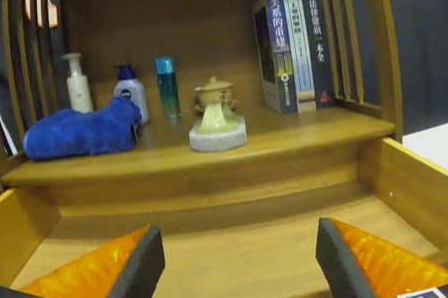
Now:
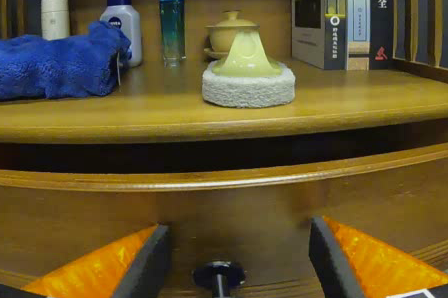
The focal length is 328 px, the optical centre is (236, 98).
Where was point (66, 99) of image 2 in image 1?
[104, 154]
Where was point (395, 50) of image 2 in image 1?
[336, 91]
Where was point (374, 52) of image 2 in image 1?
[318, 96]
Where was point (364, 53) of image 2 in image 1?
[311, 98]
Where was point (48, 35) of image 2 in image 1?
[77, 106]
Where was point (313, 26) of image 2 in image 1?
[272, 81]
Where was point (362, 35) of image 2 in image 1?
[307, 85]
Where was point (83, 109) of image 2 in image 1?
[118, 160]
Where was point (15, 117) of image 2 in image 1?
[75, 168]
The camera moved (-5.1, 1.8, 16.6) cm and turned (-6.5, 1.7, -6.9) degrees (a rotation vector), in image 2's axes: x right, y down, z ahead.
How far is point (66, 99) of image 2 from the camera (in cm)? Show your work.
Same point in image 1: (104, 154)
Lens distortion: too large to triangulate
Depth ≈ 28.2 cm
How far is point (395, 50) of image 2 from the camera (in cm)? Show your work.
Same point in image 1: (336, 91)
Lens distortion: too large to triangulate
Depth ≈ 42.5 cm
